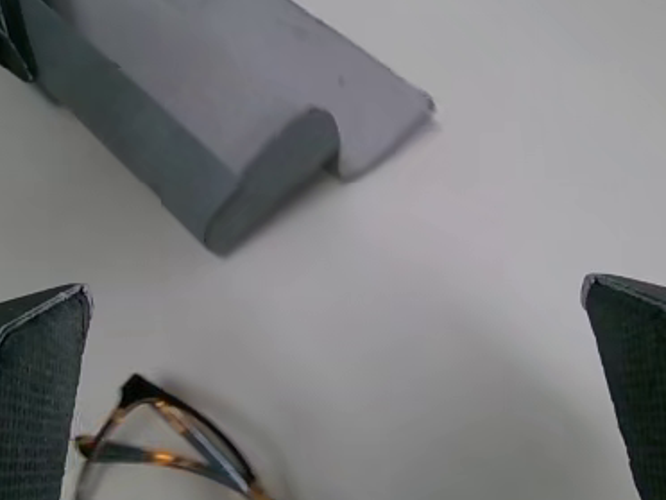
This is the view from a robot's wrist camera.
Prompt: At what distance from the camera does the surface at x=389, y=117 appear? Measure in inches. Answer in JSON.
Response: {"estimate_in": 11.2}

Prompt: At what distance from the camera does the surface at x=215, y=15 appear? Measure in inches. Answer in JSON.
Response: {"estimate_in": 12.0}

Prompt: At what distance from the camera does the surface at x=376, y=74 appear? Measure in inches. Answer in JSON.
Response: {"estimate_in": 11.7}

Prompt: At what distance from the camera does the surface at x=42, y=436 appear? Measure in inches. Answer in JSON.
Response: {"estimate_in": 3.1}

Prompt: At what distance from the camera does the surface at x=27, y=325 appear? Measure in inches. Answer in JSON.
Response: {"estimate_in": 3.1}

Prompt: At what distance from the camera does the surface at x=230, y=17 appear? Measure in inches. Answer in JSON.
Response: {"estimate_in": 12.0}

